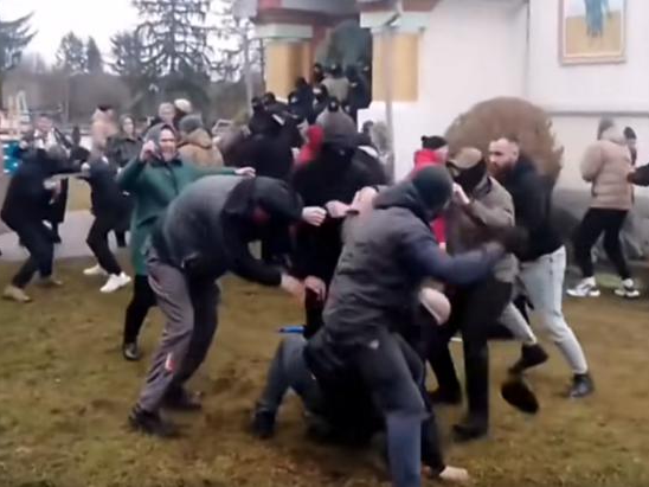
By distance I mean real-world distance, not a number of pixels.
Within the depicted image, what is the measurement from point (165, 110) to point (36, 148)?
1539 mm

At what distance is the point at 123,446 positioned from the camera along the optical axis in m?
7.21

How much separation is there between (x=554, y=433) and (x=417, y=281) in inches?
80.2

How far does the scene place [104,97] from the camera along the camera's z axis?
49178mm

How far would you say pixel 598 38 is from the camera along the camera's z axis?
593 inches

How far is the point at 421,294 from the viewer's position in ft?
21.3

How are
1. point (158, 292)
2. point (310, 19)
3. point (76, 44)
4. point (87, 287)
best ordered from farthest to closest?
point (76, 44) → point (310, 19) → point (87, 287) → point (158, 292)

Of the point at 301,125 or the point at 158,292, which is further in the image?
the point at 301,125

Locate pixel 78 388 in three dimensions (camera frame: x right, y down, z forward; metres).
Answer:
(-1.69, 1.00, 8.60)

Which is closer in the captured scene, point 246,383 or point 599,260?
point 246,383

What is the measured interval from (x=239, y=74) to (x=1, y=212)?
33388 mm

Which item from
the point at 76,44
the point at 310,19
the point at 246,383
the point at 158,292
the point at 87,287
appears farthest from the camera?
the point at 76,44

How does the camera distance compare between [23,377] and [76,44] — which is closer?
[23,377]

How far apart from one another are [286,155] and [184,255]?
5.55m

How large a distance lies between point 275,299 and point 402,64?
4.91 meters

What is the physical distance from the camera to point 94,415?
7900mm

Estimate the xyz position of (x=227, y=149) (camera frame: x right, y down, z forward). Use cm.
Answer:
(-103, -100, 1328)

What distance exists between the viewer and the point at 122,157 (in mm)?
13710

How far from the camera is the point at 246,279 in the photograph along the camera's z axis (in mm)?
6871

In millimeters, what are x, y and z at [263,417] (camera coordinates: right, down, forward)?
(-364, 1040, 7437)

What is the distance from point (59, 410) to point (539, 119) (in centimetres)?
458

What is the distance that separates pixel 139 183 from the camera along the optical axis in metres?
8.69

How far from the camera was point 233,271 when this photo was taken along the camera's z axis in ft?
22.7
